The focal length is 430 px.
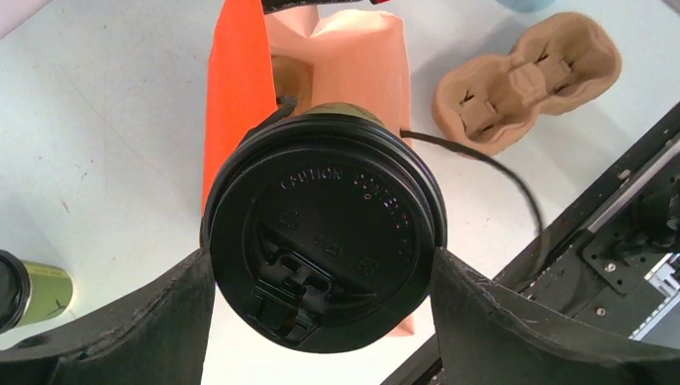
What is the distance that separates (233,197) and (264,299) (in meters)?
0.038

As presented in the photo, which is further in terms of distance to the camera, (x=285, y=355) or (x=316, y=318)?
(x=285, y=355)

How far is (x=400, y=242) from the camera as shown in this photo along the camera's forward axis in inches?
5.46

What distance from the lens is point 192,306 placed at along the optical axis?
11.4cm

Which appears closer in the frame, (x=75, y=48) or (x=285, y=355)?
(x=285, y=355)

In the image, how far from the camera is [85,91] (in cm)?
58.3

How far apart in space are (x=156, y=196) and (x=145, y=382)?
1.663 feet

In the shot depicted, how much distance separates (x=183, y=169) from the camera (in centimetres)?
55.6

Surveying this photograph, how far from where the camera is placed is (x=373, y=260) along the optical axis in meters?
0.142

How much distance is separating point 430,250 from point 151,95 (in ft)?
1.800

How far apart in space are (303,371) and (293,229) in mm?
413

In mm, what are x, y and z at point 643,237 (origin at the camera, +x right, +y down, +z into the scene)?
(360, 53, 508)

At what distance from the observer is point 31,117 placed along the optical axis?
1.892 feet

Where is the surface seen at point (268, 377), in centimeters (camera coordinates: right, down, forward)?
(-8.6, 22.2, 49.9)

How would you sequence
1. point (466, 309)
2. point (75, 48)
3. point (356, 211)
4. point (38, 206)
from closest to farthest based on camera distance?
1. point (466, 309)
2. point (356, 211)
3. point (38, 206)
4. point (75, 48)

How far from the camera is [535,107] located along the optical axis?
485 mm

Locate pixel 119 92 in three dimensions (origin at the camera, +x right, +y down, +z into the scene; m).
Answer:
(-0.306, -0.138, 0.582)

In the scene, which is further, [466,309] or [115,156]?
[115,156]

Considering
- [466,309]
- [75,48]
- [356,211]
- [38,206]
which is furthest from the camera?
[75,48]

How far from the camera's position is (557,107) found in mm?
496

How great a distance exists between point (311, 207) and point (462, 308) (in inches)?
2.19

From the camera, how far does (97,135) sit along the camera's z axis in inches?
22.42
